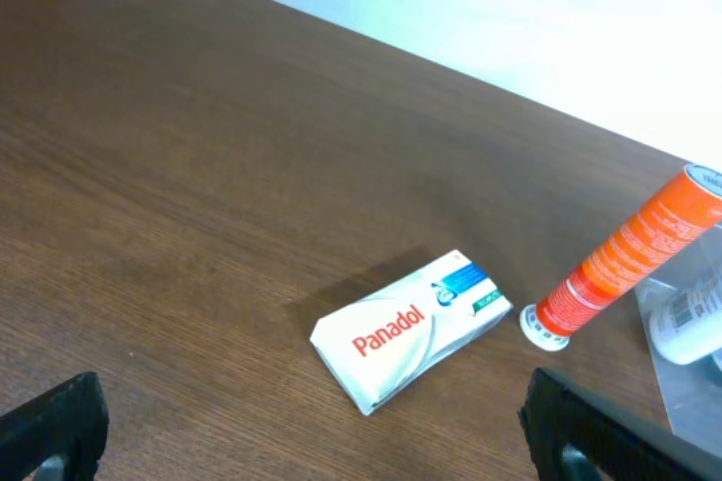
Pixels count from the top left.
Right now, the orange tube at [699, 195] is twenty-one centimetres from the gripper tips.
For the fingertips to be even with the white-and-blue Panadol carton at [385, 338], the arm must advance eleven centimetres.
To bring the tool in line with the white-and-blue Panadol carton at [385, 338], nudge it right.
